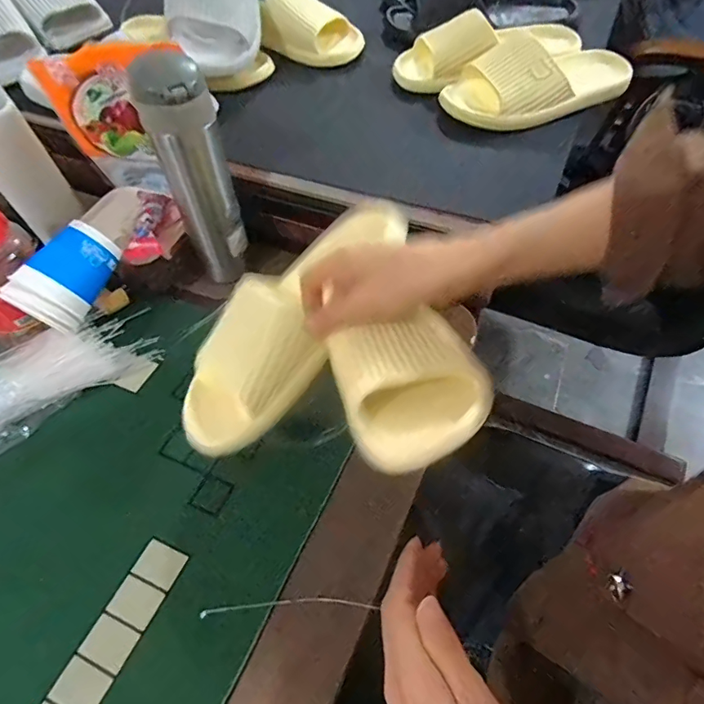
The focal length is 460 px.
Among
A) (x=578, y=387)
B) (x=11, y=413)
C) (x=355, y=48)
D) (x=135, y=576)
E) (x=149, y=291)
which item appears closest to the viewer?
(x=135, y=576)

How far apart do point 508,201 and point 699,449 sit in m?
1.04

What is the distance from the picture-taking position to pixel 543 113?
529mm

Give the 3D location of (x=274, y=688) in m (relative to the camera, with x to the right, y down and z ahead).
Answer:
(-0.055, 0.244, 0.331)

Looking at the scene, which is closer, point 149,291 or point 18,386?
point 18,386

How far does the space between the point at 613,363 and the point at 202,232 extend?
3.798 feet

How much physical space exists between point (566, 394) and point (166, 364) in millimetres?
1097

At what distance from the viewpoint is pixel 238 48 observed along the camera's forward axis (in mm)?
605

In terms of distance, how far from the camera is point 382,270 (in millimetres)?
309

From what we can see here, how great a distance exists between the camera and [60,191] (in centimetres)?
56.8

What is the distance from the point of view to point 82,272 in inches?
18.80

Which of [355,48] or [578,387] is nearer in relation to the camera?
[355,48]

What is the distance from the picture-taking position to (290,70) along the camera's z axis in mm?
660

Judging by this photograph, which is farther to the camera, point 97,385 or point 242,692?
point 97,385

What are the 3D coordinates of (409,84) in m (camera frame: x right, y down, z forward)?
(0.076, -0.340, 0.594)

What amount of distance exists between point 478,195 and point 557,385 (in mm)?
876

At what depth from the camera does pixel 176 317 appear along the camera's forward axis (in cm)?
55.2

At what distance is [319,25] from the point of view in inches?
25.34

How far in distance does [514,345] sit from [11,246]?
1163 millimetres

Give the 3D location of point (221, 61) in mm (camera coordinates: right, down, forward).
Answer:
(-162, -368, 610)

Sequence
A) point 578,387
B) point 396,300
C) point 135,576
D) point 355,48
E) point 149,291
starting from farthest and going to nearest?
point 578,387
point 355,48
point 149,291
point 135,576
point 396,300

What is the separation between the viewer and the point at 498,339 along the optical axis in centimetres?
132.7

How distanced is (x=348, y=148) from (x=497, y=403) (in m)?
0.80
